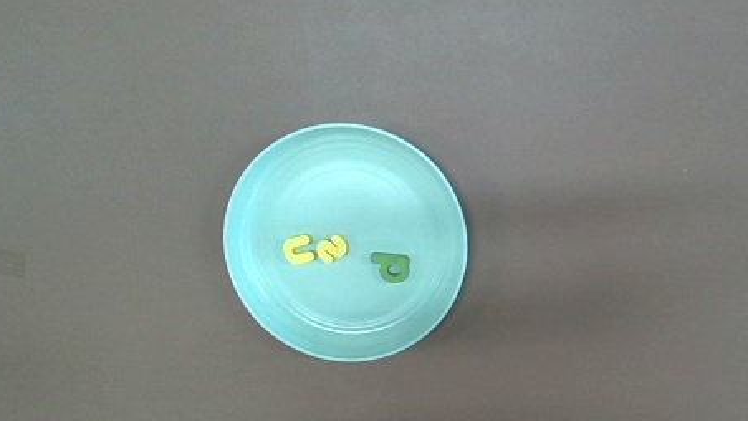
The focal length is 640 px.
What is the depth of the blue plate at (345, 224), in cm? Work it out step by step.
Real span ≈ 19.9 cm
Edges: (224, 242), (467, 242)
Apparent span = 467 - 224 = 243 px
Distance from the camera = focal length × real span / apparent span = 640 × 19.9 / 243 = 52.4 cm
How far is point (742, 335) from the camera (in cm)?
56.3
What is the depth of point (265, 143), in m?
0.528
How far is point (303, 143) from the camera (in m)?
0.515
